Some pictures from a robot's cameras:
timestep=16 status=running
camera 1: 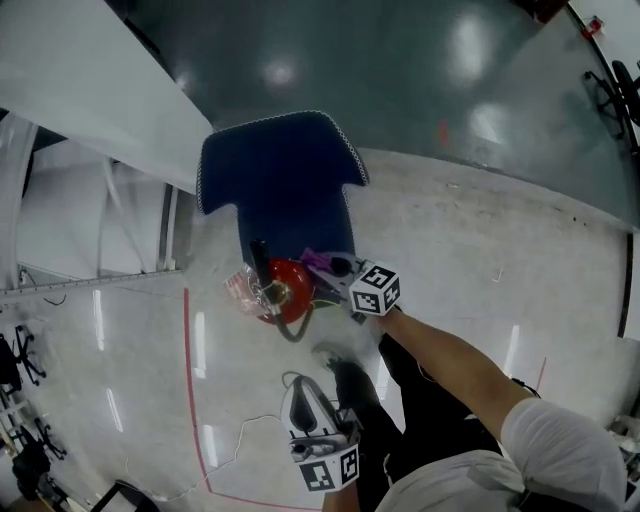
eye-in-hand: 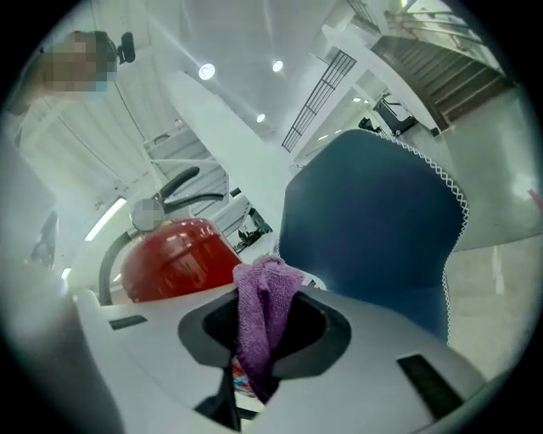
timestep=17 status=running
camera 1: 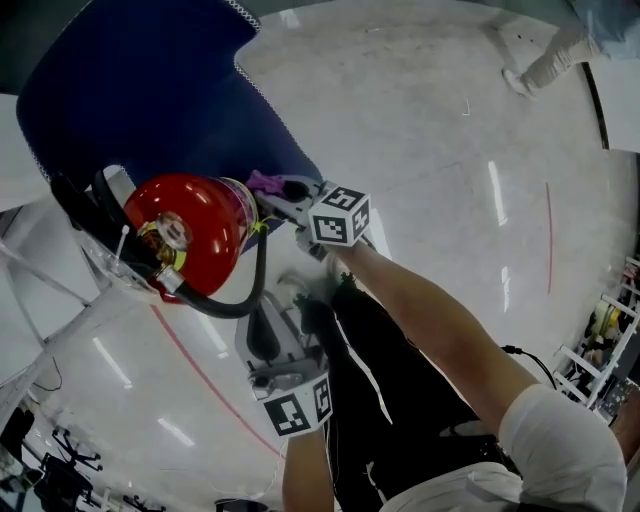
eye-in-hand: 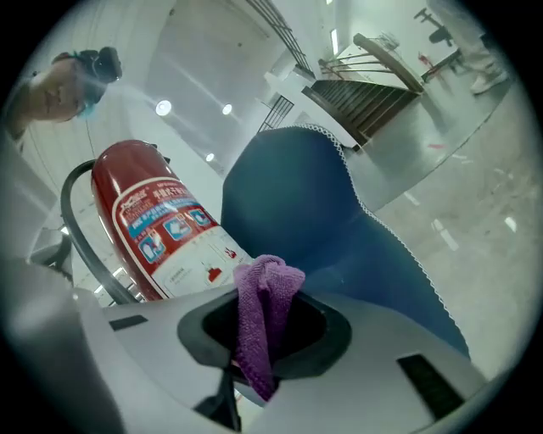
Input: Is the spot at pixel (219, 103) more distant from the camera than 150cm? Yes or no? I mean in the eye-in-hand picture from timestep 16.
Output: no
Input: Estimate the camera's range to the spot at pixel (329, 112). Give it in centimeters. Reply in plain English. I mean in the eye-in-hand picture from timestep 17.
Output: That's 146.6cm.
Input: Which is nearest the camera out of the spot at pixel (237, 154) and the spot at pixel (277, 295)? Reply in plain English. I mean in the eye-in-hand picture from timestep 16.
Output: Closer: the spot at pixel (277, 295)
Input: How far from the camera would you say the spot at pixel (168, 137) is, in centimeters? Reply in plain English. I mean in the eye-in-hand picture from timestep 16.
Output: That's 82.3cm.
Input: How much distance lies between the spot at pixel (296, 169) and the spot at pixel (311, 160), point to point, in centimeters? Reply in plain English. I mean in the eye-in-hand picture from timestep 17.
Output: 3.9cm or so.
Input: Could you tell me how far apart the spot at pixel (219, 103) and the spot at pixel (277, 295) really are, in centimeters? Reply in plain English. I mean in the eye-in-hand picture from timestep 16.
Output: Straight line: 113.0cm.
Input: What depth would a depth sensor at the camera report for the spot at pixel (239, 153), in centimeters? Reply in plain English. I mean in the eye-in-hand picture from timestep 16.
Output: 69.6cm from the camera.
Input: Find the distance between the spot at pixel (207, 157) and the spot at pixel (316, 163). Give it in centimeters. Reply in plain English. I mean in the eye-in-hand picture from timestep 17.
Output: About 657.4cm apart.
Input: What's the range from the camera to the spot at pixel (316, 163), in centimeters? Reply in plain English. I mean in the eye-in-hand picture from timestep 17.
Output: The depth is 24.9cm.
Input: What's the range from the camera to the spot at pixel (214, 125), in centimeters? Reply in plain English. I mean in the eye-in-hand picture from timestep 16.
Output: Approximately 68.2cm.
